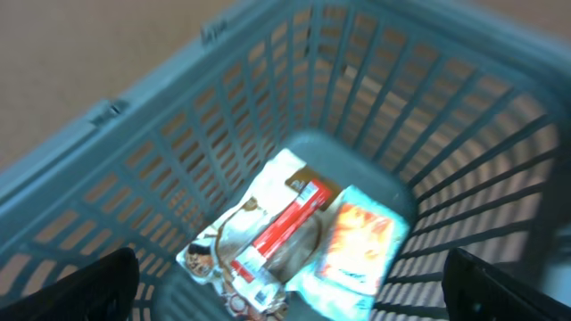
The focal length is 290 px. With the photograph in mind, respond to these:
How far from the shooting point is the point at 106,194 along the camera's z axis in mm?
223

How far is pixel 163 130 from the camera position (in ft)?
0.78

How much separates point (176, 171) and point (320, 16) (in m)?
0.23

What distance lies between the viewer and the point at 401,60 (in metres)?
0.30

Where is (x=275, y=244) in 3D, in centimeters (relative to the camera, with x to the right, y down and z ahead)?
(-1.5, 10.6, 36.7)

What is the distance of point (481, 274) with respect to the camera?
7.4cm

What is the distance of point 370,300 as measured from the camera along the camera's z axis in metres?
0.26

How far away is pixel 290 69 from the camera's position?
0.36 metres

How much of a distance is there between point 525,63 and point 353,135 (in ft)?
0.74

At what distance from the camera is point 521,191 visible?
0.769ft

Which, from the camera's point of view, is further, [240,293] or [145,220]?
[240,293]

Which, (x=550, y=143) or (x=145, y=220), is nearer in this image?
(x=550, y=143)

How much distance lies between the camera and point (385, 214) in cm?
28.7

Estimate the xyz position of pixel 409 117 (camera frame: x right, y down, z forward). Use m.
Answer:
(0.148, -0.054, 0.350)

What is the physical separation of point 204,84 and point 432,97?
0.24 meters

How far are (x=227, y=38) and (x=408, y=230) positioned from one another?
33.7 cm

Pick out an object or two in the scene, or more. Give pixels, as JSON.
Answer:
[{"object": "red band", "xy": [284, 230]}]

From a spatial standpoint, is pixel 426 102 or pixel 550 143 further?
pixel 426 102
